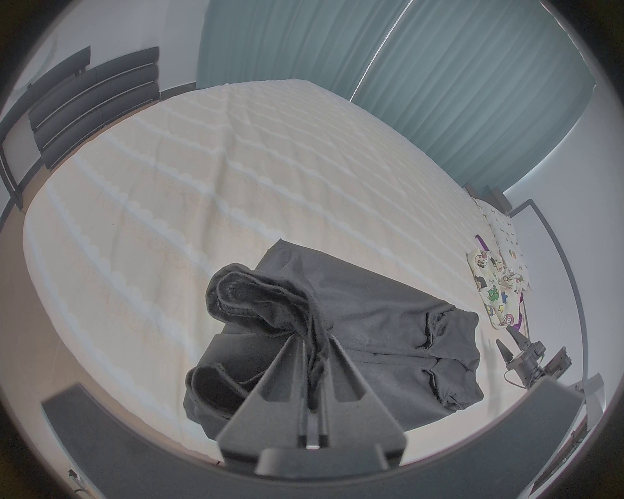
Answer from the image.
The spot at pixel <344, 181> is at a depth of 31.5 cm.
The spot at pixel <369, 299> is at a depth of 20.3 cm.
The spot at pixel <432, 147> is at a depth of 111.1 cm.
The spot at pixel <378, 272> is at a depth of 24.0 cm.
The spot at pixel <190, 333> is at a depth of 12.2 cm.
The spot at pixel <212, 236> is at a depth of 17.1 cm.
